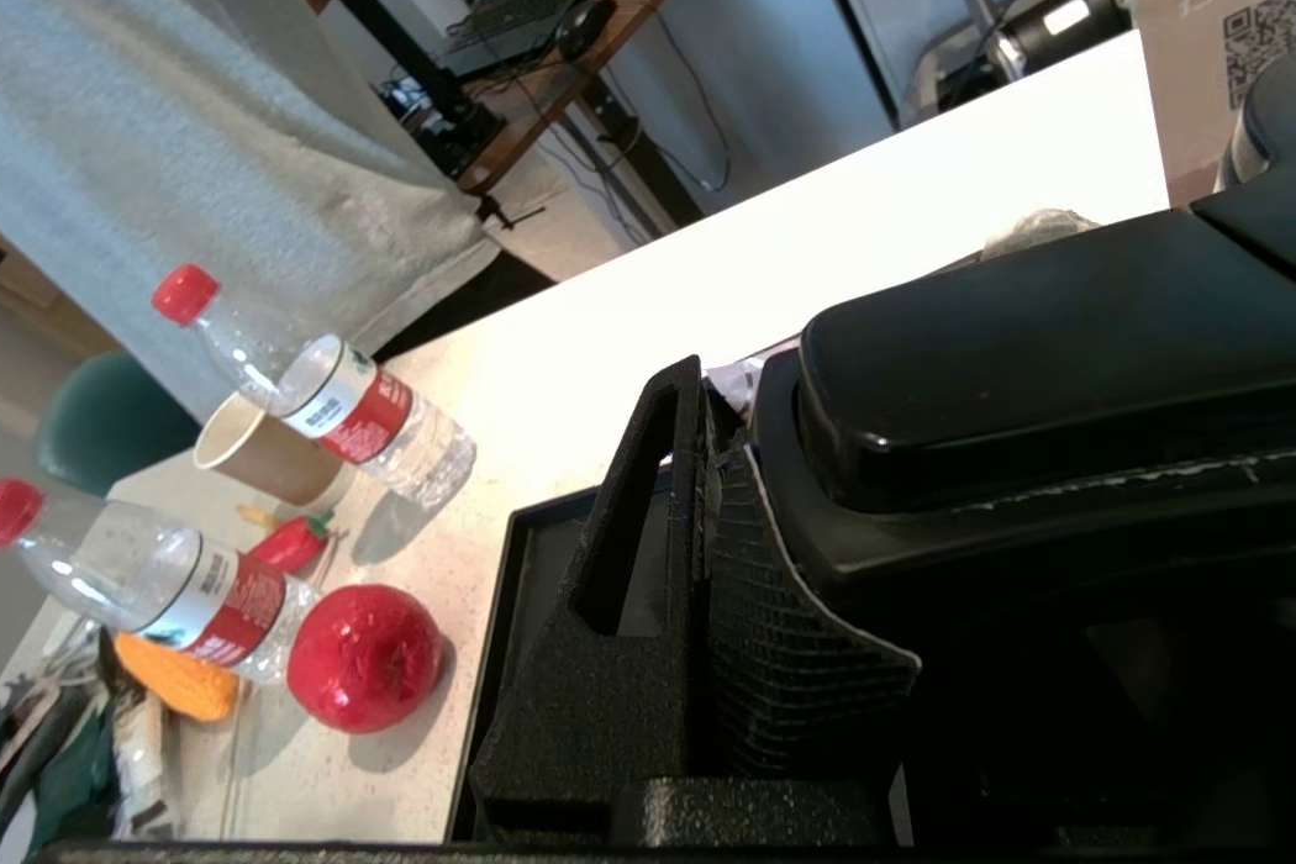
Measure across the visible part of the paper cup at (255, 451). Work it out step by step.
Actual size ≈ 11.8 cm
Opposite edges: (205, 423), (339, 500)
Size in the image = √((339 - 205)² + (500 - 423)²) = 155 px
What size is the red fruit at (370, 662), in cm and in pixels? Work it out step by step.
Actual size ≈ 7.7 cm
Opposite edges: (312, 609), (416, 705)
Size in the image = √((416 - 312)² + (705 - 609)²) = 142 px
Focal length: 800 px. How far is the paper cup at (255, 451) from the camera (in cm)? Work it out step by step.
Depth = focal length × actual size / size in the image = 800 × 11.8 / 155 = 60.9 cm
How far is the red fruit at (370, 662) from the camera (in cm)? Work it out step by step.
Depth = focal length × actual size / size in the image = 800 × 7.7 / 142 = 43.4 cm
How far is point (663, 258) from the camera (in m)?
0.574
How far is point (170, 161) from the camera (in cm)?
65.2
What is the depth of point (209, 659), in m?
0.462
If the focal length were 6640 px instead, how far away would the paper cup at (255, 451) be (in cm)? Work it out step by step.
Depth = focal length × actual size / size in the image = 6640 × 11.8 / 155 = 505.5 cm
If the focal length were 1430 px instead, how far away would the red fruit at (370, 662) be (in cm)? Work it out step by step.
Depth = focal length × actual size / size in the image = 1430 × 7.7 / 142 = 77.5 cm
